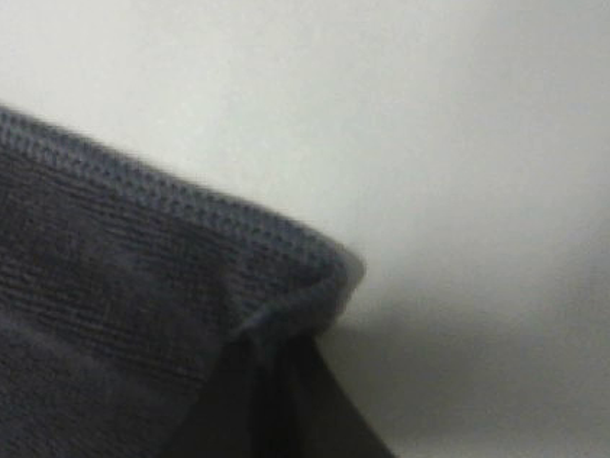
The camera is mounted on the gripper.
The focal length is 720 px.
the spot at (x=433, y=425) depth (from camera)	12.9 cm
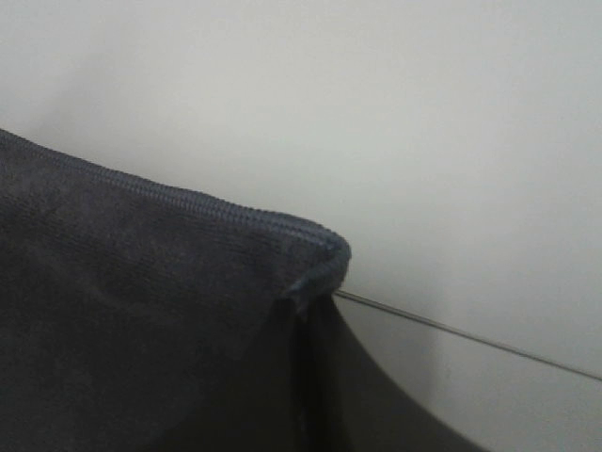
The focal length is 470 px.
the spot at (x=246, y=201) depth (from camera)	28.1 cm
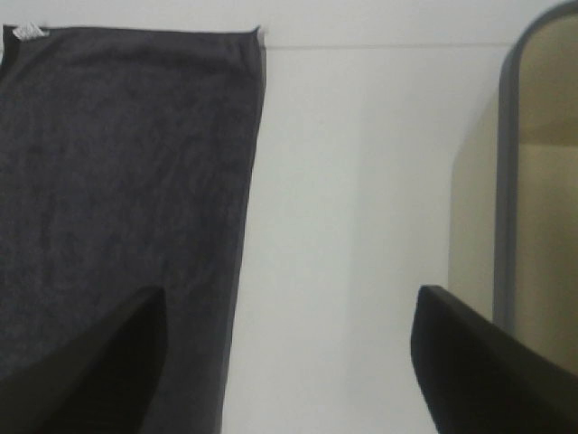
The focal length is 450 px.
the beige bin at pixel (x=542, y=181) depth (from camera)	43.4 cm
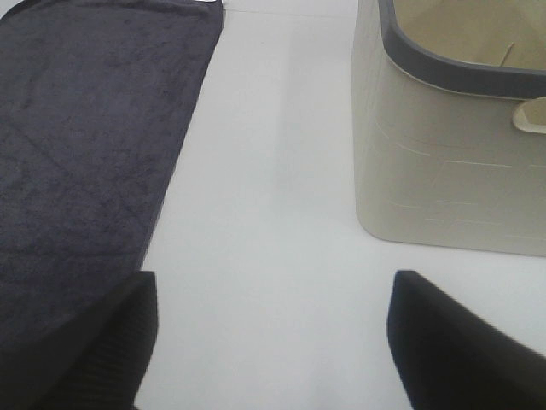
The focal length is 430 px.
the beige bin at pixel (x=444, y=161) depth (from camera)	31.2 cm
